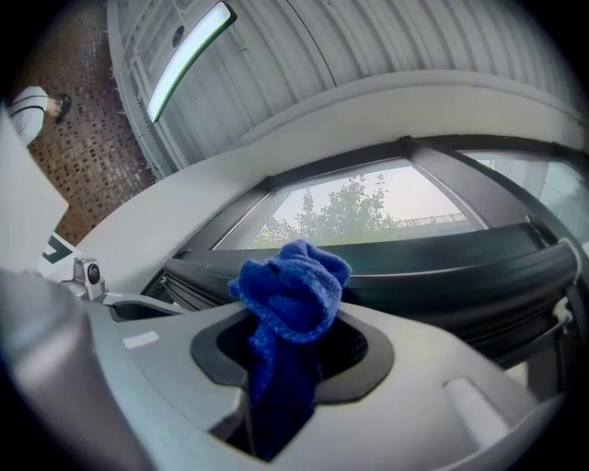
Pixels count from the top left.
Question: How far back from the lens is the spot at (x=226, y=161), in cm?
Answer: The depth of the spot at (x=226, y=161) is 71.6cm.

Question: How far is the spot at (x=182, y=125) from where the picture was taken, in cm?
Answer: Along the camera's viewing axis, the spot at (x=182, y=125) is 113.7cm out.

Question: Give the depth of the spot at (x=410, y=138) relative to the camera. Give it in cm.
Answer: The spot at (x=410, y=138) sits 50.2cm from the camera.

Question: Which sits closer to the camera, the spot at (x=259, y=153) or the spot at (x=301, y=111), in this frame?
Answer: When the spot at (x=259, y=153) and the spot at (x=301, y=111) are compared by distance to the camera, the closer is the spot at (x=301, y=111).

